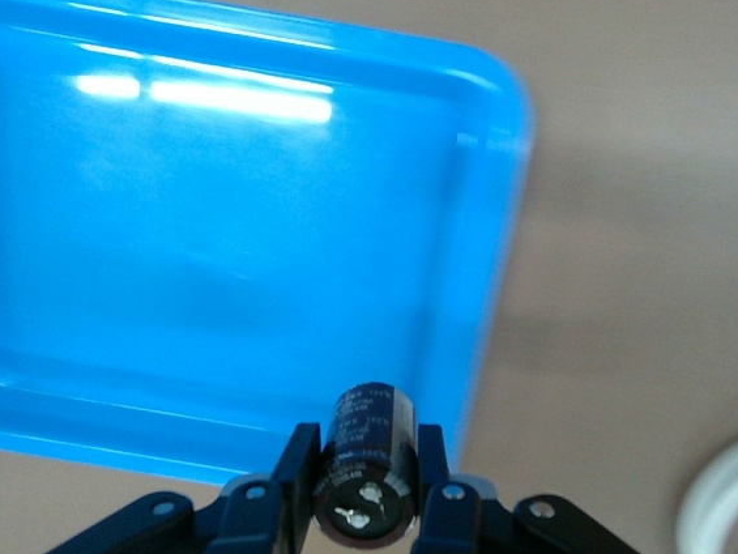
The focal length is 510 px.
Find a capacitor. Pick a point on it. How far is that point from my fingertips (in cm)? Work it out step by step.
Where the fingertips would meet: at (366, 471), depth ≈ 16.4 cm
Capacitor: at (367, 426), depth ≈ 14.9 cm
Forward = object depth - fingertip depth = 14.9 - 16.4 = -1.5 cm
Right of the fingertips ≈ 0.1 cm
Down from the fingertips ≈ -1.9 cm
Straight-line distance = √(forward² + right² + down²) = √((-1.5)² + 0.1² + (-1.9)²) = 2.4 cm
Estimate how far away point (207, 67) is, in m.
0.26
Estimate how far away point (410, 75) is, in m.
0.24
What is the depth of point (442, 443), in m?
0.15
